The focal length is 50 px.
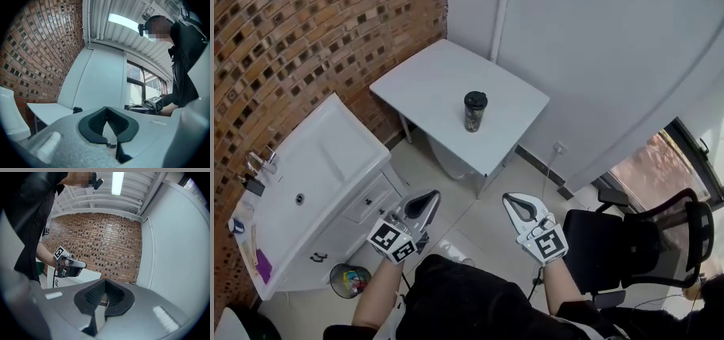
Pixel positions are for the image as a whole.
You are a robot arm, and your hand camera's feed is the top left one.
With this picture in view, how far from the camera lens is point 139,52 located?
1497 mm

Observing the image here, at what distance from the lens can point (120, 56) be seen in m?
1.384

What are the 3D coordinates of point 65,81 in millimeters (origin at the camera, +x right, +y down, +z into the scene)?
(-870, -15, 895)

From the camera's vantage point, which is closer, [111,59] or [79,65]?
[79,65]

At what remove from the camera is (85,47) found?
128.8cm

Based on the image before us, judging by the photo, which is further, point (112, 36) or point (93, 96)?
point (112, 36)

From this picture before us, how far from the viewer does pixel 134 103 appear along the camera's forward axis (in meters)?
1.333

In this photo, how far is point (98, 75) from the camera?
106.4 centimetres

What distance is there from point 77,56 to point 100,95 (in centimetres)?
117.6

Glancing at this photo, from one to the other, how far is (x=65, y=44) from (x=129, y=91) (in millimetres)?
1930

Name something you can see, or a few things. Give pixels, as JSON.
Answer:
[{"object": "table", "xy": [49, 112]}]

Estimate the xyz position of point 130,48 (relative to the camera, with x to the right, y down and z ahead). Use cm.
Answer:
(89.8, -124.9, 146.7)

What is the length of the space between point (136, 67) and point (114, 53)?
1.137 m

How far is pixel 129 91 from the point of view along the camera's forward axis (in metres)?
1.426

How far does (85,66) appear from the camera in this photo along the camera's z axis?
3.541 feet

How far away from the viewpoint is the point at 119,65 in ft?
4.094

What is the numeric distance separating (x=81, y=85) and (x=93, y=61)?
658 millimetres

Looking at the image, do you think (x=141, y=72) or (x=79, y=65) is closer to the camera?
(x=79, y=65)
